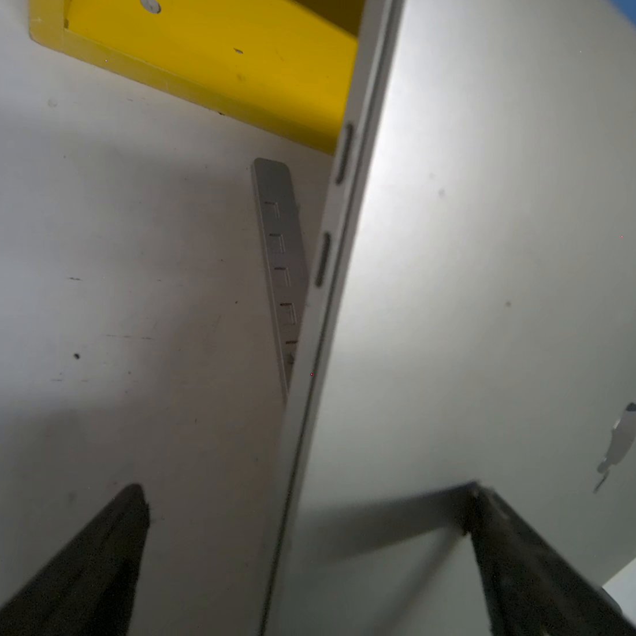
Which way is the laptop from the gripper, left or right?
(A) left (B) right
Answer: (B)
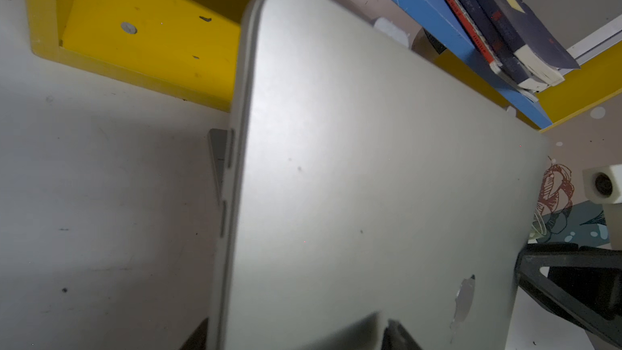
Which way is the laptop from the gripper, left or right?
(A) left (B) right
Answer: (B)
